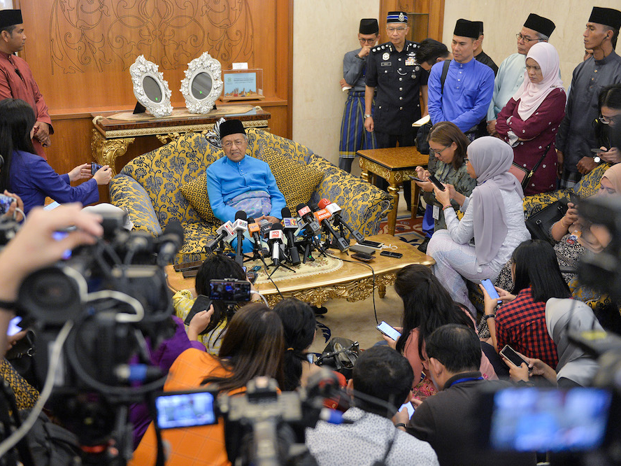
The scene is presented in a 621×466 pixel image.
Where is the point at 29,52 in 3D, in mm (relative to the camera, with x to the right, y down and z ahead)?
(-2259, -1445, 4623)

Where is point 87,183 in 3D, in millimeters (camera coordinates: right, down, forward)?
(-1244, -274, 3213)

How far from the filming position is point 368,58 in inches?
208

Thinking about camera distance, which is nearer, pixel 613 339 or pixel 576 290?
pixel 613 339

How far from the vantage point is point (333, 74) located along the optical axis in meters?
5.82

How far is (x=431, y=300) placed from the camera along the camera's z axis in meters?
2.31

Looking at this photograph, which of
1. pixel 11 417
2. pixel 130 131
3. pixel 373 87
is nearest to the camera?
pixel 11 417

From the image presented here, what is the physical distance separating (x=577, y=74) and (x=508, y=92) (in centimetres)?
61

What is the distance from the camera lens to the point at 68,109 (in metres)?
4.90

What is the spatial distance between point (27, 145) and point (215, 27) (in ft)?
9.56

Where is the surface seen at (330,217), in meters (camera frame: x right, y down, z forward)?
(0.11, -0.08, 3.27)

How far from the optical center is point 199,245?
356 centimetres

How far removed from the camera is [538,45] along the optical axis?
13.0ft

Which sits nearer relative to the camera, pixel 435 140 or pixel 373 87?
pixel 435 140

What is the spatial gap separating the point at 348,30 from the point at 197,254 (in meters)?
3.27

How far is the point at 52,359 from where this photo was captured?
0.76m

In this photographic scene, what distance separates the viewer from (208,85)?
15.8ft

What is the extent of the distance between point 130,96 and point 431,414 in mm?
4361

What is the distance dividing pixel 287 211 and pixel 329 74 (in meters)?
2.95

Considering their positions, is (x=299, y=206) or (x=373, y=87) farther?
(x=373, y=87)

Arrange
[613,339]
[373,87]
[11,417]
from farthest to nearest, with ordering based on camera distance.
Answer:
[373,87] > [11,417] > [613,339]

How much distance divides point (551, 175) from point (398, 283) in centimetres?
218

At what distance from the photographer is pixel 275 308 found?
77.9 inches
